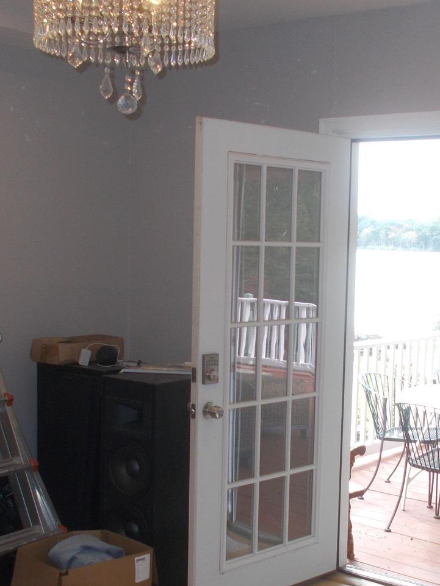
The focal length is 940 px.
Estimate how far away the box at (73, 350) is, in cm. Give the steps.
Opposite edges: (30, 353), (124, 346)
True size: about 45.2 cm
Apparent size = sqrt((124 - 30)^2 + (353 - 346)^2) = 94 px
Distance = focal length * true size / apparent size = 940 * 45.2 / 94 = 452.0 cm
